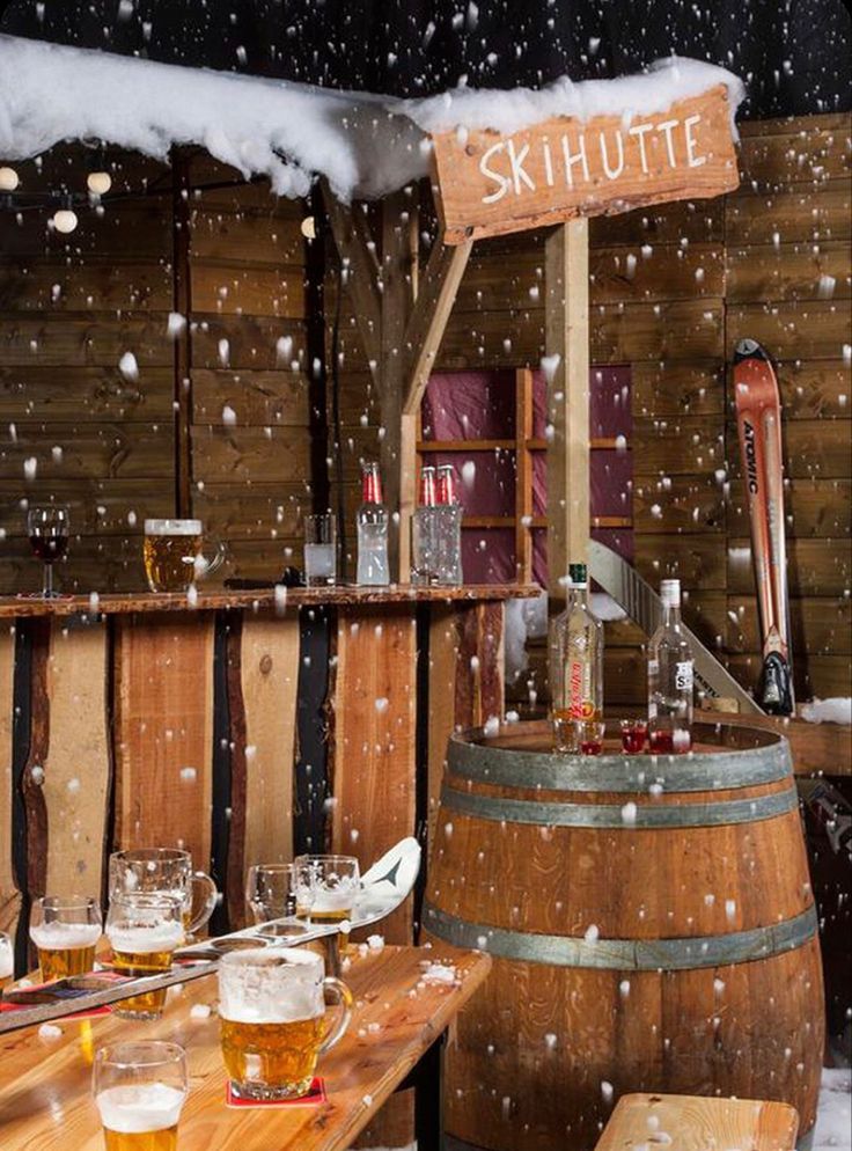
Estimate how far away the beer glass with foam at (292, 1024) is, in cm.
158.1
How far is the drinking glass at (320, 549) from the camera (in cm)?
368.9
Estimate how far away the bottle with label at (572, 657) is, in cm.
327.0
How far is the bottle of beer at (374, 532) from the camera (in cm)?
377.5
